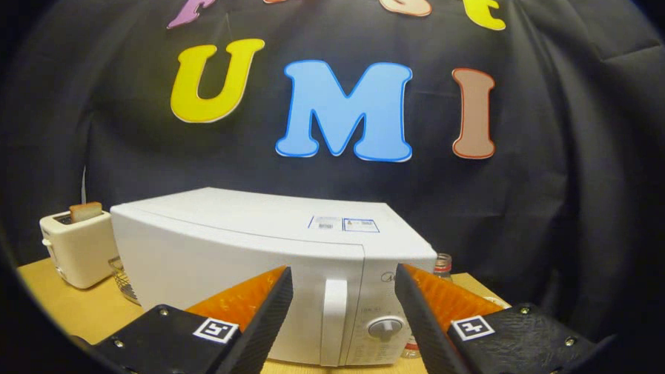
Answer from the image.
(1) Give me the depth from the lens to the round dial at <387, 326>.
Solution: Approximately 20.7 cm.
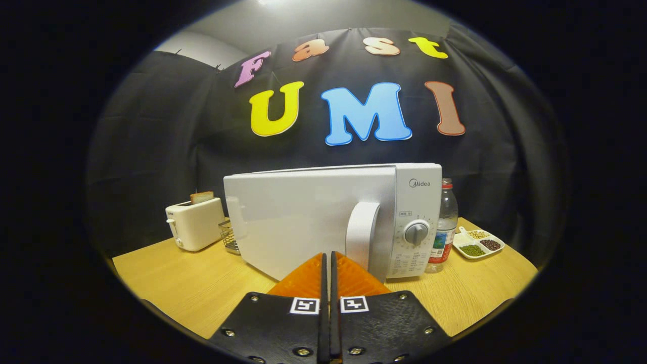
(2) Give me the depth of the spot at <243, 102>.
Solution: Approximately 68.9 cm.
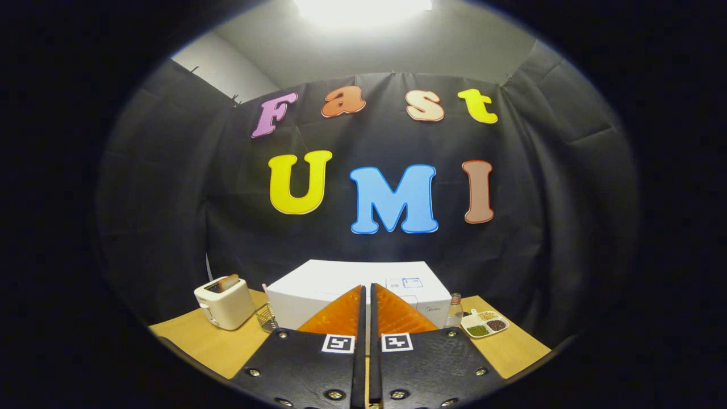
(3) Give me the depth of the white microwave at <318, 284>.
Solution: Approximately 39.0 cm.
